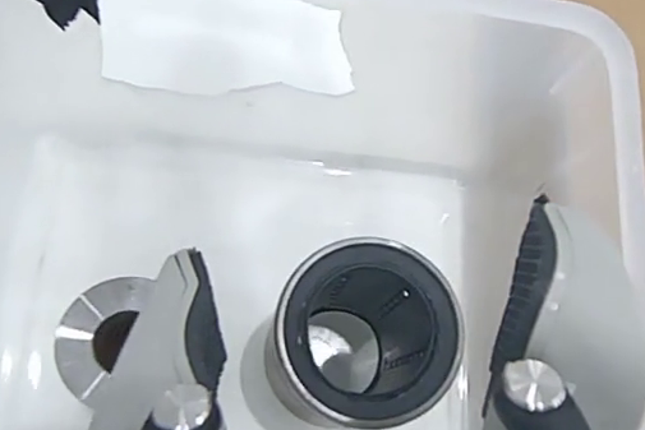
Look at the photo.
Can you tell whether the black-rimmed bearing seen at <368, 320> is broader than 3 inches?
no
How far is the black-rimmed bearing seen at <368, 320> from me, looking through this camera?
7.4 inches
